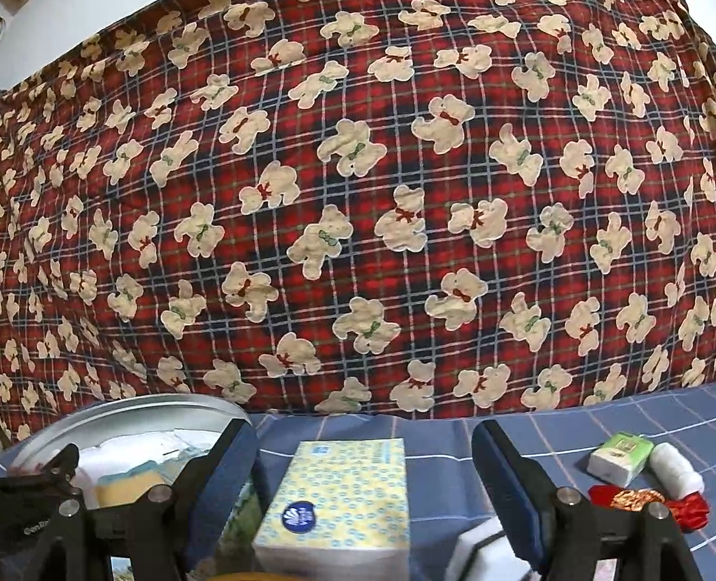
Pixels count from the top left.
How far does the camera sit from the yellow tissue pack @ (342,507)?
18.4 centimetres
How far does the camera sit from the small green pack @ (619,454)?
22.8 centimetres
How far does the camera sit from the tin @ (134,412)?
34.5 centimetres
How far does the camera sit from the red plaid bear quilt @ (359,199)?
38.1 centimetres
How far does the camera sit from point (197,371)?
43.5 centimetres
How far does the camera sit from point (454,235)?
38.4 centimetres
